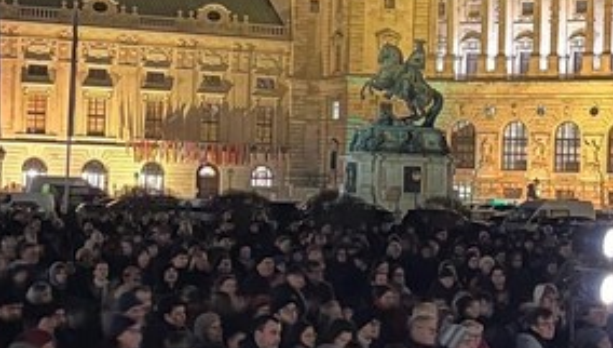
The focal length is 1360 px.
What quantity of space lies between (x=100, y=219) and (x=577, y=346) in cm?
1754

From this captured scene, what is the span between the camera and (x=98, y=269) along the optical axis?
15.1 m

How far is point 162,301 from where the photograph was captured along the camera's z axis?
12847 millimetres

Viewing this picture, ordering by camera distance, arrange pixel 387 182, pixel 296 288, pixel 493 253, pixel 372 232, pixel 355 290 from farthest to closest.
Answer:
1. pixel 387 182
2. pixel 372 232
3. pixel 493 253
4. pixel 355 290
5. pixel 296 288

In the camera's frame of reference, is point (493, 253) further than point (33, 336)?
Yes

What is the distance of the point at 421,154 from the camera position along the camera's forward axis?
43784mm

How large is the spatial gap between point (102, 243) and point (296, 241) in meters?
3.85

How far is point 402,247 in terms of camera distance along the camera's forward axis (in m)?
21.7

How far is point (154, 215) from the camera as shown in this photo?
32.2 meters

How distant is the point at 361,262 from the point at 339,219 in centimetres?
1453

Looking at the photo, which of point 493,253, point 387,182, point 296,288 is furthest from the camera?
point 387,182

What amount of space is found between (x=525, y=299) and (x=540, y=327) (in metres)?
6.05

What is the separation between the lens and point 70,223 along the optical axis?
1051 inches

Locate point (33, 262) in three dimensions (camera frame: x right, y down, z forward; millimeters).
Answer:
(-3157, 1024, 15738)

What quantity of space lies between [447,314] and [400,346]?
179cm

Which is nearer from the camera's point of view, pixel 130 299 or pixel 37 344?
pixel 37 344

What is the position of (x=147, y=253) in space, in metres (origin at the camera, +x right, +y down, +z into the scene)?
(-2.03, 1.02, 17.43)

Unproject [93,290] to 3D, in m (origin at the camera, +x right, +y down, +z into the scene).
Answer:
(-2.32, 1.27, 14.82)

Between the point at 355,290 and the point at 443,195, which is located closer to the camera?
the point at 355,290

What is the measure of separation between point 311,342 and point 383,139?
3301cm

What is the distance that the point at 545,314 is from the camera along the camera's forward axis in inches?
477

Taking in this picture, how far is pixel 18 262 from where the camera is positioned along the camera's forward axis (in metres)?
15.1

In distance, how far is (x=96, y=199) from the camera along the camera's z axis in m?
45.6
